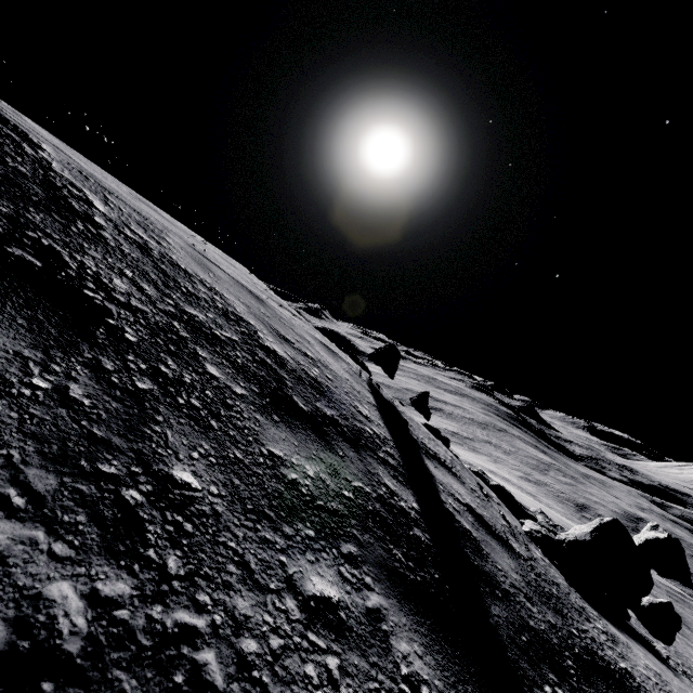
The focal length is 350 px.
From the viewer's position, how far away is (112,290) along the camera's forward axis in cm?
168

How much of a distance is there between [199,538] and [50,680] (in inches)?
16.4

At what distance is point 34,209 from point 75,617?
6.32 feet

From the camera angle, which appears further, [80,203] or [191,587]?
[80,203]

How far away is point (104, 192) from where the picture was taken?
2.89 meters

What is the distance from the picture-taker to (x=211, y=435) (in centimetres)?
138

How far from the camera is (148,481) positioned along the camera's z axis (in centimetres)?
102

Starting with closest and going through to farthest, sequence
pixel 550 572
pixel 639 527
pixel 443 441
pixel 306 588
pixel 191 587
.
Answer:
pixel 191 587
pixel 306 588
pixel 550 572
pixel 443 441
pixel 639 527

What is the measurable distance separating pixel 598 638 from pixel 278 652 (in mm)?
3600

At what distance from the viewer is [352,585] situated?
4.27 feet

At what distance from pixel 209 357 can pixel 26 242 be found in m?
0.90

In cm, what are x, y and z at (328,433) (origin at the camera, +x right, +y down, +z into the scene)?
(-12, 57, 225)

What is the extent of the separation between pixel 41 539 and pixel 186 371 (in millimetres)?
933

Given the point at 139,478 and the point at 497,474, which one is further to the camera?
the point at 497,474

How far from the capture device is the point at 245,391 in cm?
187

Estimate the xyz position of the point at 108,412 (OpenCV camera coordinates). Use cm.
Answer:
(-76, 21, 110)

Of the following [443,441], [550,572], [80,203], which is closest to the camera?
[80,203]

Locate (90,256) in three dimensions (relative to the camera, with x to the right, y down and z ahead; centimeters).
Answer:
(-132, -47, 179)

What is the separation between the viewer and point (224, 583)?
942mm

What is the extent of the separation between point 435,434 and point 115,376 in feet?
24.2

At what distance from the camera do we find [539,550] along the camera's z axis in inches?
179

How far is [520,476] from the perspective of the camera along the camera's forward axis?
52688 mm

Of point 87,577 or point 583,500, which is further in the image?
point 583,500
